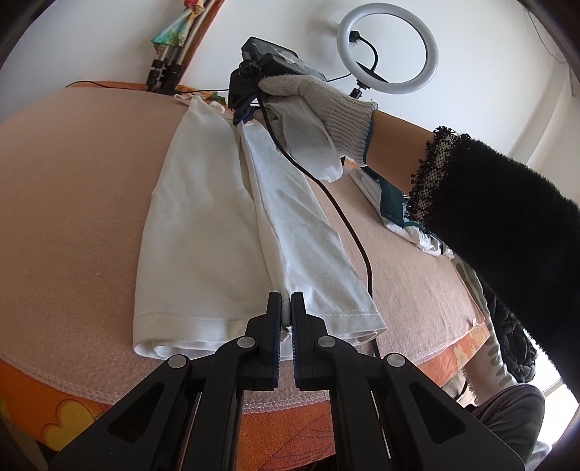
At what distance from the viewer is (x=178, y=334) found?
95mm

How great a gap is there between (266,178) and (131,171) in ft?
0.496

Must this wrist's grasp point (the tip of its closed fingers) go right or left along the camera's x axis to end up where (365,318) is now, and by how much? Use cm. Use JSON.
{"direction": "right", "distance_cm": 6.2}

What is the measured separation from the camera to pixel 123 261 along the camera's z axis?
11.4 cm

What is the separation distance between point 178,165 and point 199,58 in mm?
434

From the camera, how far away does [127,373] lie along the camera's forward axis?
75mm

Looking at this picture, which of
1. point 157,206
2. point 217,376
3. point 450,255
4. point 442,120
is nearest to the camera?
point 217,376

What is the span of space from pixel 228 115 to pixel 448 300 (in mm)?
571

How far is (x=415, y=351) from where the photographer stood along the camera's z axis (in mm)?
190

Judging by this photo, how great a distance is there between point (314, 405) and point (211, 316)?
0.086 metres

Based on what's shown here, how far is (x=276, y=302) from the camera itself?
105 millimetres

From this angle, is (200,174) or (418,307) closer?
(200,174)

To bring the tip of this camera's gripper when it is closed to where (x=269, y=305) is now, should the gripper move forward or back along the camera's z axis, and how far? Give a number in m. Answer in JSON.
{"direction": "back", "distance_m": 0.028}

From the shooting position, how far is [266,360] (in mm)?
69

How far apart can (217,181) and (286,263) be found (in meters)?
0.108

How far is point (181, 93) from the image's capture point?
37.9 cm

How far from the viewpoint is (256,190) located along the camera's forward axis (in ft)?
0.696

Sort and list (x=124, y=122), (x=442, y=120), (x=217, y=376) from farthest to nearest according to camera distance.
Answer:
(x=442, y=120) > (x=124, y=122) > (x=217, y=376)

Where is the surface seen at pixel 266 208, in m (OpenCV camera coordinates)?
(-0.017, -0.028, 0.197)

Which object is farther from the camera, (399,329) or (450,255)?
(450,255)

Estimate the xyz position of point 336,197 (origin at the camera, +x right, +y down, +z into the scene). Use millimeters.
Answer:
(83, -71, 356)

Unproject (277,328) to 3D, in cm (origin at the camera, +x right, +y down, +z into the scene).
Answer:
(-0.4, 3.6, 8.6)

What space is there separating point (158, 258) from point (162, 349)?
55 mm

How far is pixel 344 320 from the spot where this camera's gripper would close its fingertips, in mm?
52

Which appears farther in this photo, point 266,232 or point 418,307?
point 418,307

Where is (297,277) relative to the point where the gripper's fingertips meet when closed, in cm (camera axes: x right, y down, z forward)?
(0.9, -0.8, 3.0)

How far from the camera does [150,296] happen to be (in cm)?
10.2
